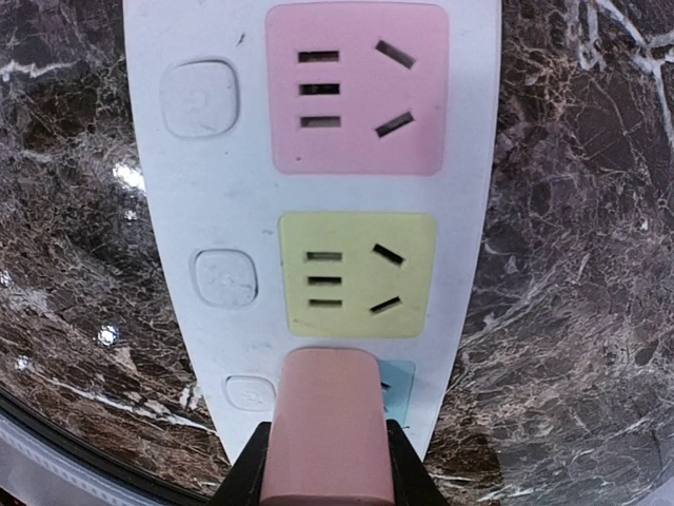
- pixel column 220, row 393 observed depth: 0.105 m
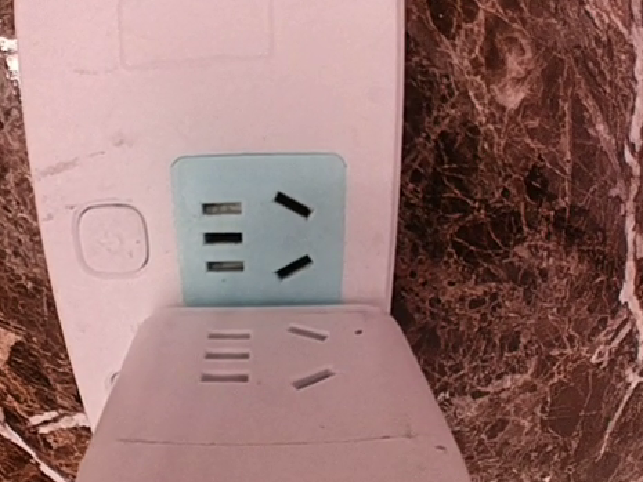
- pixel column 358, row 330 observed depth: 0.090 m
